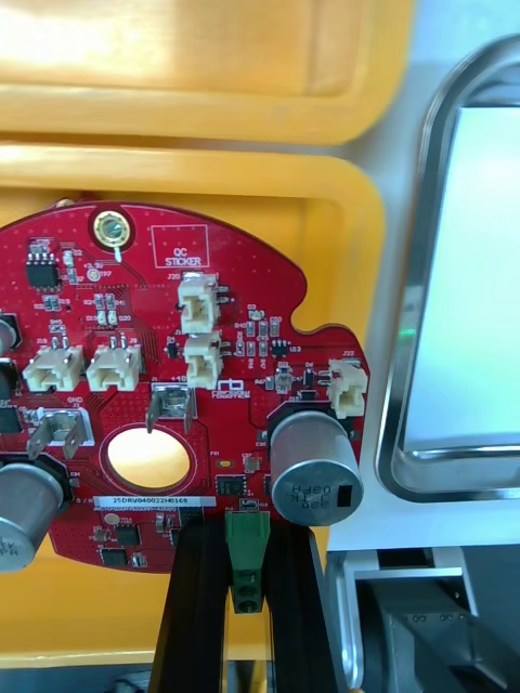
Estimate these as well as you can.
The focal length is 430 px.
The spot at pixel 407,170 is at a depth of 22.0 cm.
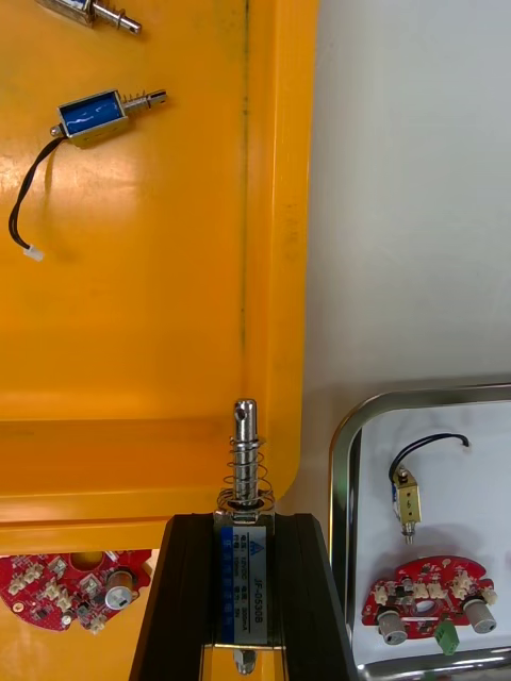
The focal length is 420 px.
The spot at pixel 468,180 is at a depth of 23.8 cm.
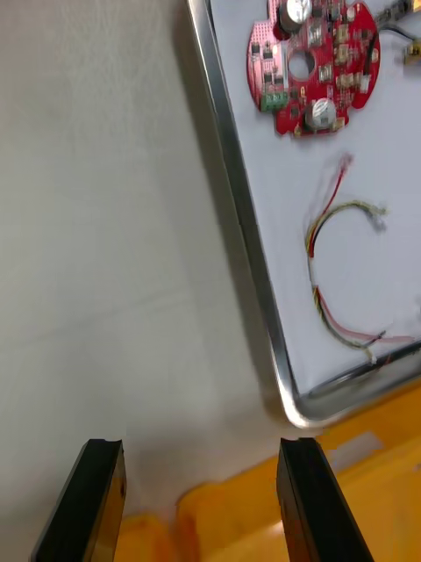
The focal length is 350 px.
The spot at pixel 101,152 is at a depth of 22.0 cm.
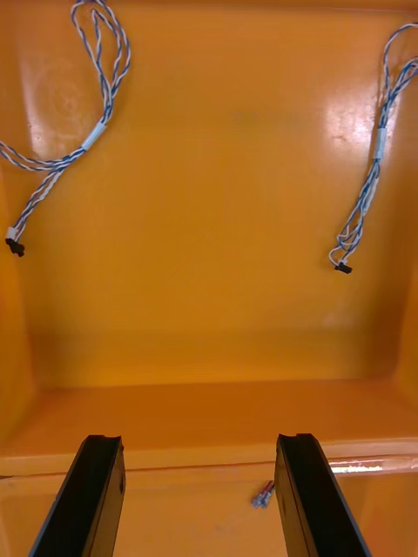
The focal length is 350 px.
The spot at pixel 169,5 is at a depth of 20.6 cm.
